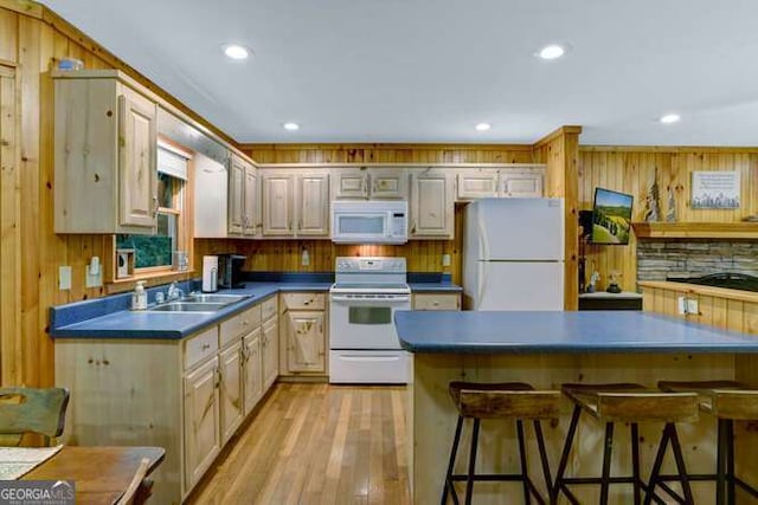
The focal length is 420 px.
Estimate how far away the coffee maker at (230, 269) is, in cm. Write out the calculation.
Endpoints: (232, 253), (232, 288)
Real size ~ 32.9 cm
Size in pixels = 288 - 253 = 35 px
Depth = focal length * real size / size in pixels = 420 * 32.9 / 35 = 394.8 cm
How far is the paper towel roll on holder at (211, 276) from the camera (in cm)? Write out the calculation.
Endpoints: (210, 255), (209, 292)
Real size ~ 32.2 cm
Size in pixels = sqrt((210 - 209)**2 + (292 - 255)**2) = 37 px
Depth = focal length * real size / size in pixels = 420 * 32.2 / 37 = 365.5 cm
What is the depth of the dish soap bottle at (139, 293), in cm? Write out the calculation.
Endpoints: (139, 280), (139, 310)
Real size ~ 18.4 cm
Size in pixels = 310 - 280 = 30 px
Depth = focal length * real size / size in pixels = 420 * 18.4 / 30 = 257.6 cm
